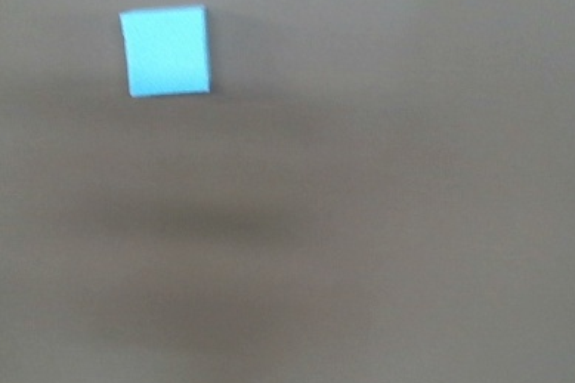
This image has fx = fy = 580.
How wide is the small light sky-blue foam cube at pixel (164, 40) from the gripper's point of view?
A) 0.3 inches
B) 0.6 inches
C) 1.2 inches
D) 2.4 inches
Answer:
D
